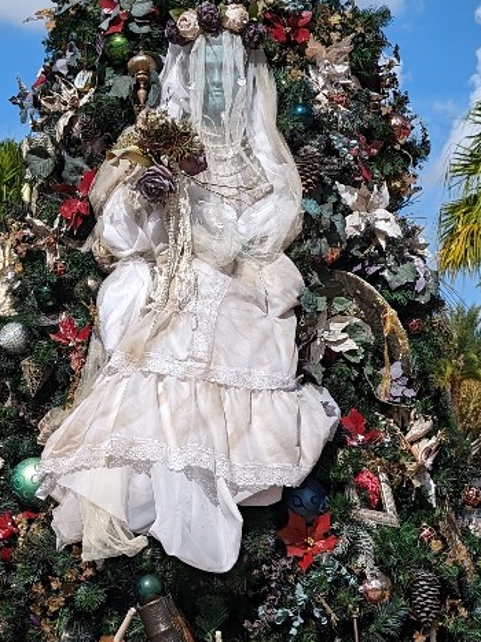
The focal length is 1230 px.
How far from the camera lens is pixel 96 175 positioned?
4.56 m

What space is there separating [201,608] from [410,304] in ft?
4.59

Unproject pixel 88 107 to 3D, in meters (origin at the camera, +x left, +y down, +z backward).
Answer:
(0.57, -0.80, -4.56)

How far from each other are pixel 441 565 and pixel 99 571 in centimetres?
116

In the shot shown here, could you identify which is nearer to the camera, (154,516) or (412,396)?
(154,516)

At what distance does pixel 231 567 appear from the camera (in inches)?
155

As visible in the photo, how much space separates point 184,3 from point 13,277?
1229 millimetres

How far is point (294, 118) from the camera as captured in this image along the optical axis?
448cm

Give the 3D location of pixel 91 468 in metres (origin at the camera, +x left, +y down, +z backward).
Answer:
(0.47, 0.46, -3.89)

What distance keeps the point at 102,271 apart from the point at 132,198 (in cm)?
36

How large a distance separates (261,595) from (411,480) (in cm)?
71

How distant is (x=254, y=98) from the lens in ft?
14.6

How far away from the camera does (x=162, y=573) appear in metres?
3.97

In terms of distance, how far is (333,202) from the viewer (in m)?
4.50

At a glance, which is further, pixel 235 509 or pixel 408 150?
pixel 408 150

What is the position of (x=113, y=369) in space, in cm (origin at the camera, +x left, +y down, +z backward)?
(42, 16, -409)

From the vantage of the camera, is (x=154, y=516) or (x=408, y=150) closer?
(x=154, y=516)

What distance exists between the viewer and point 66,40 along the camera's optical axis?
15.6ft

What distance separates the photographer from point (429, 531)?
444 cm

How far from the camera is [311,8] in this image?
185 inches

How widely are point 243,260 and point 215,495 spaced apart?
869mm
